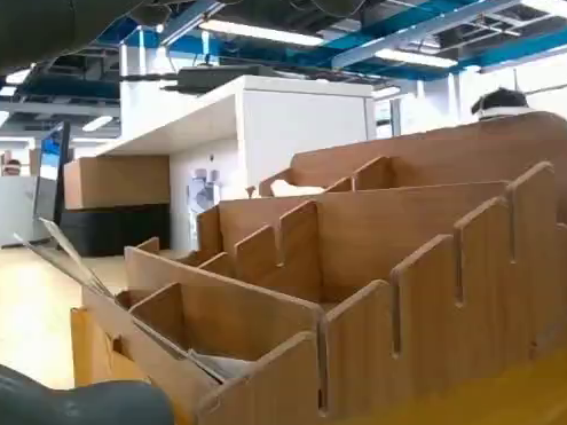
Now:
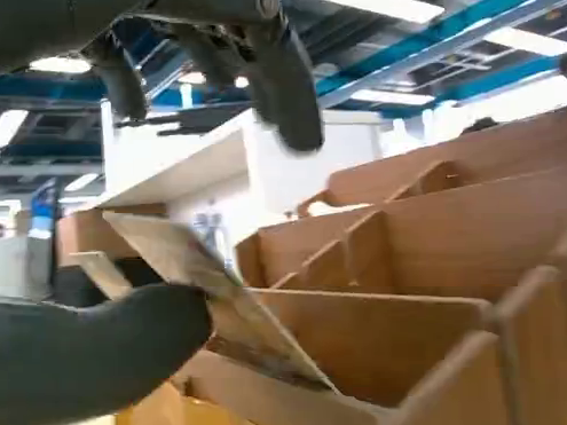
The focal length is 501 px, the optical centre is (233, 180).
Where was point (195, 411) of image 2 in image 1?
[120, 364]
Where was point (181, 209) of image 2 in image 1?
[183, 162]
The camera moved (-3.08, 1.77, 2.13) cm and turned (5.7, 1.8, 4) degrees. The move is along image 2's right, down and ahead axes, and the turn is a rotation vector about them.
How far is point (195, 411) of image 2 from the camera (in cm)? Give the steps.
Match in image 1: (120, 364)
Lens distortion: small
Corrected for the turn = (120, 364) rotated by (-5.7, -1.8, -4) degrees = (114, 433)
Parallax in x = 114 - 195 = -81 px
Pixels from centre = 114 - 233 = -119 px
Depth = (focal length * move right - pixels from centre * move ahead) / parallax = (501 * (-3.08) - (-119) * 2.13) / (-81) = (-1543.08 - (-253.47)) / (-81) = -1289.61 / (-81) = 15.9 cm
